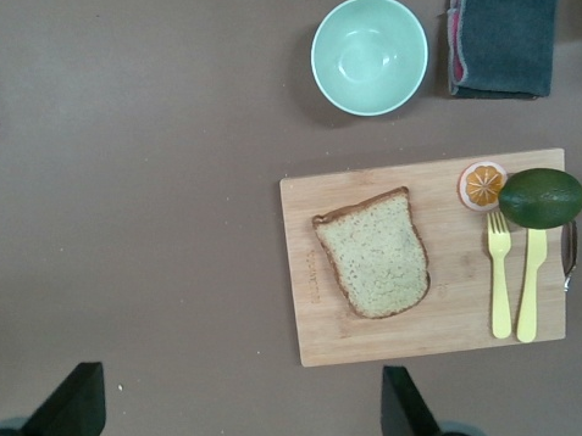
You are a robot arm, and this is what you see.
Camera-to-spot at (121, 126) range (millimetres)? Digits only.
544
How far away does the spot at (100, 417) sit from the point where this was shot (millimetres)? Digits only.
148
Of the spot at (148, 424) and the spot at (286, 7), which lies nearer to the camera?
spot at (286, 7)
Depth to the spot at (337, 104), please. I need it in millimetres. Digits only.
494
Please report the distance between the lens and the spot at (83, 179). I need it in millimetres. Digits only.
557
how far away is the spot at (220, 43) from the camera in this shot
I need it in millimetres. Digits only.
527
